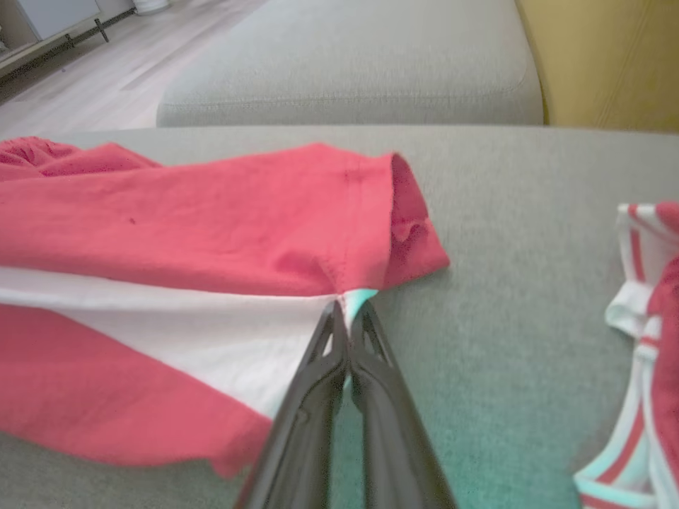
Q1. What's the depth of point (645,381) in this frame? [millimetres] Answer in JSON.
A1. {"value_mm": 113}

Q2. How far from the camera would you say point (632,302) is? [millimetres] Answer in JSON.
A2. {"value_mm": 134}

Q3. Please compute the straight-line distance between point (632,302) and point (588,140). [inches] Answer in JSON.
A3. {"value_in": 6.5}

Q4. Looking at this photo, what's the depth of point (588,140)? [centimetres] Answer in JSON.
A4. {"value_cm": 24.9}

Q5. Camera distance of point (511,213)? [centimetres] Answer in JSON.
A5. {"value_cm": 19.4}

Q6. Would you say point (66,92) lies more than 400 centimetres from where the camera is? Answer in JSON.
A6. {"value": false}

